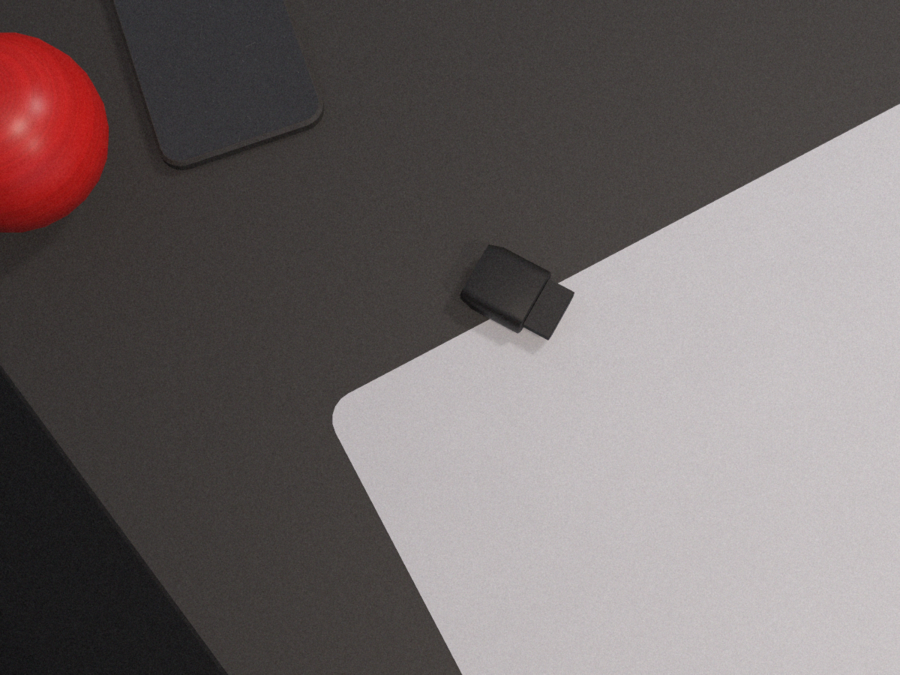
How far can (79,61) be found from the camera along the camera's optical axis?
603mm

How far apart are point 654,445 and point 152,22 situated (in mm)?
297

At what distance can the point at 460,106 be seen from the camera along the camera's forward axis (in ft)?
1.950

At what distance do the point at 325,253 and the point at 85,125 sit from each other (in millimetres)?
115

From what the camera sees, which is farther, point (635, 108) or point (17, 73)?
point (635, 108)

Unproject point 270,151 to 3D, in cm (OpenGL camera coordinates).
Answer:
(-8.1, 8.4, -59.0)

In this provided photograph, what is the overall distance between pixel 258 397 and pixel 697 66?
0.818ft

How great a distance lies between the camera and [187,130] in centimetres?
58.5

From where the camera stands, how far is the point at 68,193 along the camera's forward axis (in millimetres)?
541

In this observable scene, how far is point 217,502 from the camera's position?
0.550 metres

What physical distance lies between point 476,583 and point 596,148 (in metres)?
0.201

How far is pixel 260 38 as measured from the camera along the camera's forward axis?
0.595 m

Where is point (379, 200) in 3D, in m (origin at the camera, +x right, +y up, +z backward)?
(-0.032, 0.061, -0.583)

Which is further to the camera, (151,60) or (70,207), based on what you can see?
(151,60)

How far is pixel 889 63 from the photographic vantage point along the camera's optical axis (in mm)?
597

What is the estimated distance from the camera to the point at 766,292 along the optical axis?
569 mm
